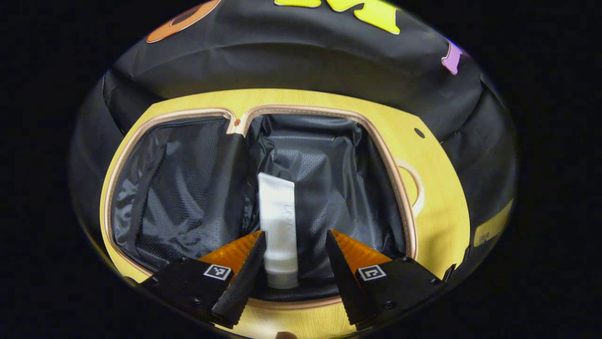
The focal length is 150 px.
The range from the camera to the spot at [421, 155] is 13.3in.
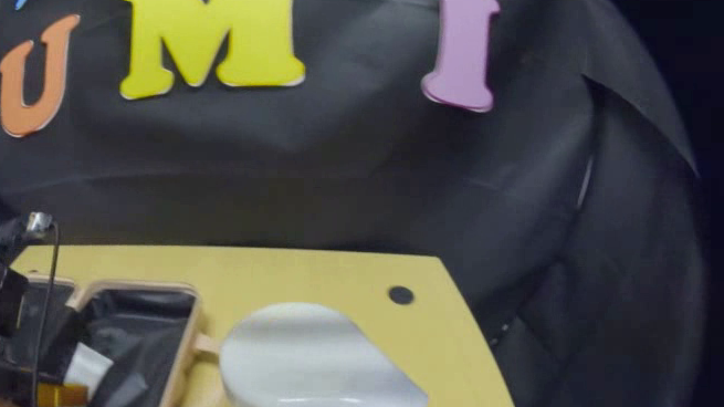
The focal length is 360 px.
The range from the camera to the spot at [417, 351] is 20.2in.
